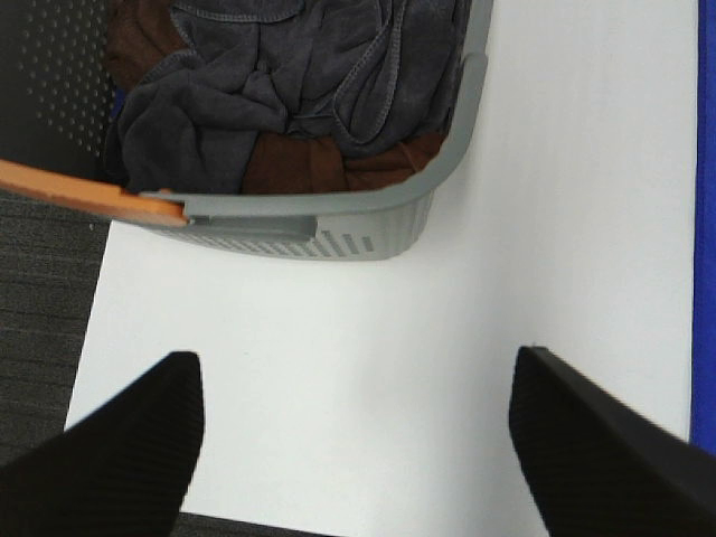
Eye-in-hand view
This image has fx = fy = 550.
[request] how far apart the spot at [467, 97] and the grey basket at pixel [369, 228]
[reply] 83 mm.
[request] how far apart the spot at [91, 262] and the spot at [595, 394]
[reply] 1313 mm.
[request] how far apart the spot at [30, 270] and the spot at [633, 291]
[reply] 1272 mm.
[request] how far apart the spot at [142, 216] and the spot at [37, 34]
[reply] 172 mm.
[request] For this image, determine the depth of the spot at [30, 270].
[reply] 1261 mm.
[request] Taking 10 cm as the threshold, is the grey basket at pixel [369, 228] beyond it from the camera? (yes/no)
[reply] Yes.
